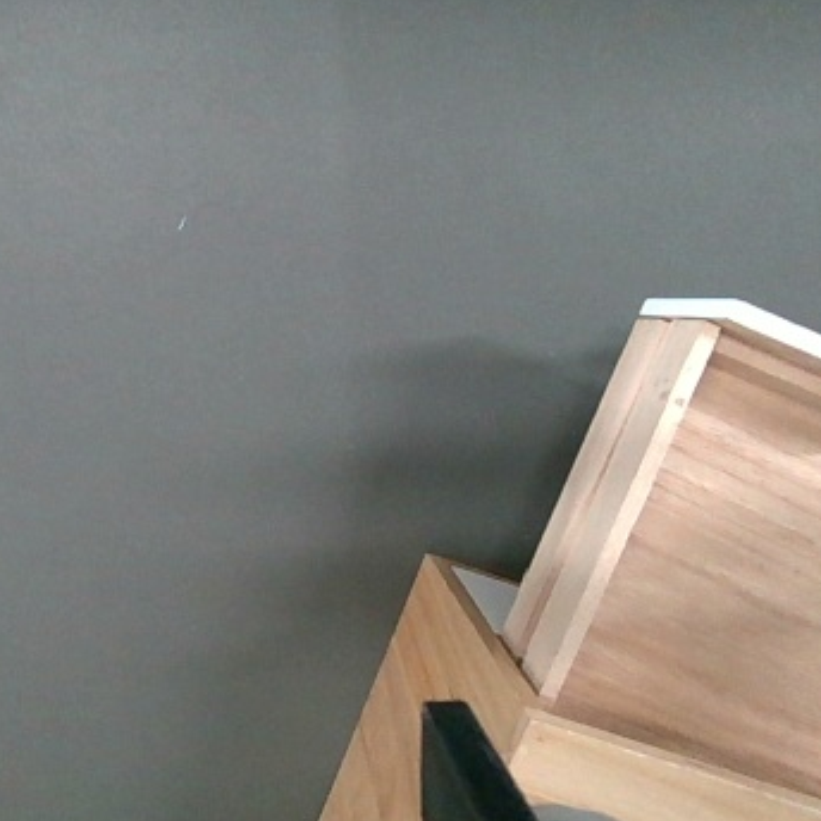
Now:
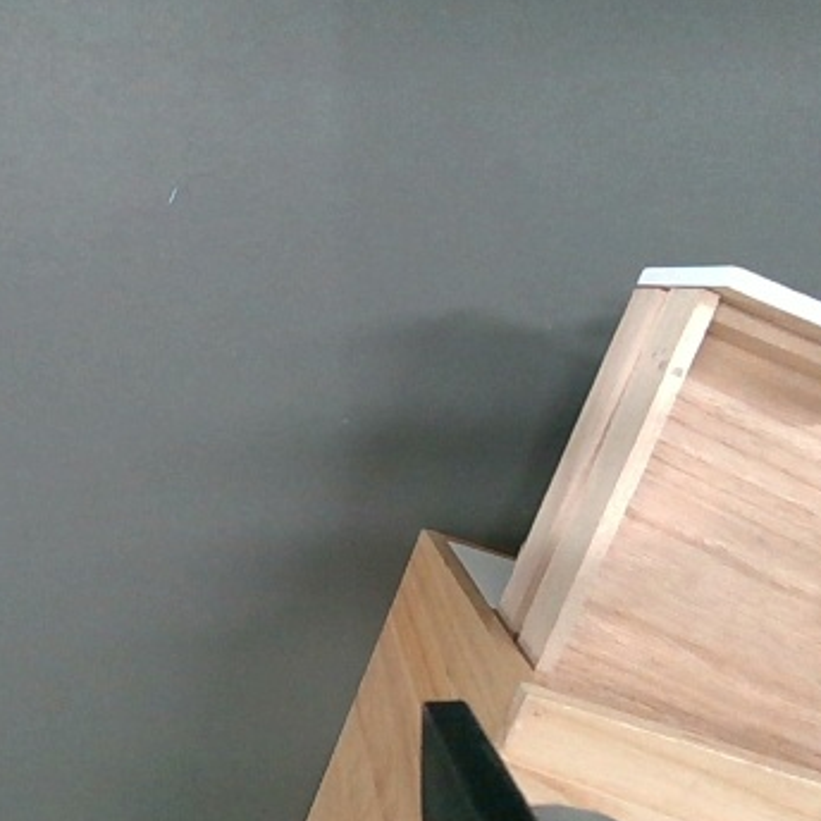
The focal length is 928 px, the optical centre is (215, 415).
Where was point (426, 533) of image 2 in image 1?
[429, 558]
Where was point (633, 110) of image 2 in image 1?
[635, 144]
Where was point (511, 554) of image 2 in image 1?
[515, 580]
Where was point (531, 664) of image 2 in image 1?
[534, 689]
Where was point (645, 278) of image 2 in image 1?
[647, 308]
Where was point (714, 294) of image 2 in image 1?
[715, 326]
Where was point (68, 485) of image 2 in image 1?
[75, 507]
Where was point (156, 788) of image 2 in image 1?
[159, 811]
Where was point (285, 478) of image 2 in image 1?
[290, 502]
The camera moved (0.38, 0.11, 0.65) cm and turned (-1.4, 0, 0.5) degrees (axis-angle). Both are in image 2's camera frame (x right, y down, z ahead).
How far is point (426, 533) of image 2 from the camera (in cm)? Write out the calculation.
Same point in image 1: (429, 558)
Lens distortion: small
With the camera's turn undone = (429, 558) rotated by (1.4, 0, -0.5) degrees = (429, 533)
Disparity in x = 429 − 426 = 3 px, too small to triangulate
Estimated depth ≈ 56.9 cm
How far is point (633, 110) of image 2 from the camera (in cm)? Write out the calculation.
Same point in image 1: (635, 144)
Lens distortion: small
With the camera's turn undone = (635, 144) rotated by (1.4, 0, -0.5) degrees = (636, 116)
Disparity in y = 116 − 110 = 6 px, too small to triangulate
Estimated depth ≈ 52.5 cm
